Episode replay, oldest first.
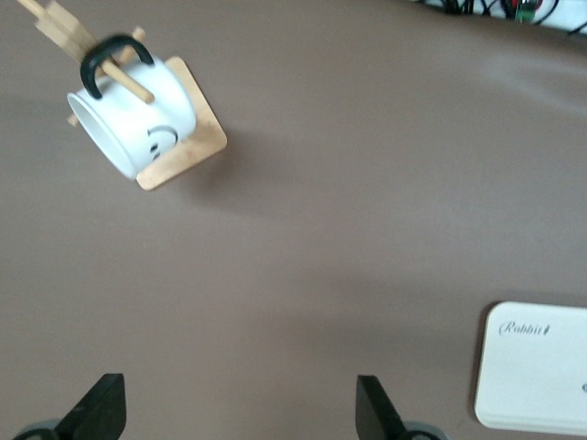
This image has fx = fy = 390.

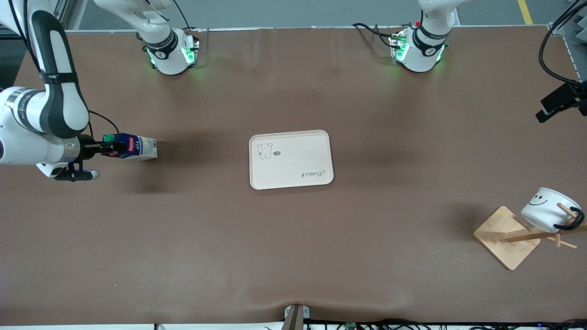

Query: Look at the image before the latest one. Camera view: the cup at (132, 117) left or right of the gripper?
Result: left
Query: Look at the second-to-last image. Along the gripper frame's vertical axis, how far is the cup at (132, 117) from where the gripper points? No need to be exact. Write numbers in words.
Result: sixteen centimetres up
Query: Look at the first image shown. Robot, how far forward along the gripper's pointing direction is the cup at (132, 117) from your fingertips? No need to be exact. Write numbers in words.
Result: twenty centimetres
